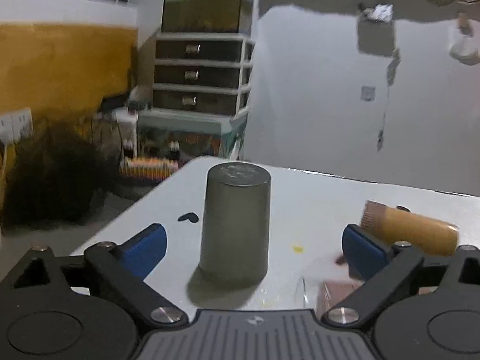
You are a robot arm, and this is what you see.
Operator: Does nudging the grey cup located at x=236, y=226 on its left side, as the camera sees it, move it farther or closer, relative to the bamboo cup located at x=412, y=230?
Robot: Closer
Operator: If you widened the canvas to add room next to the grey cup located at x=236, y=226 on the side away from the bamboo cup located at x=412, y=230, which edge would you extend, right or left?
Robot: Left
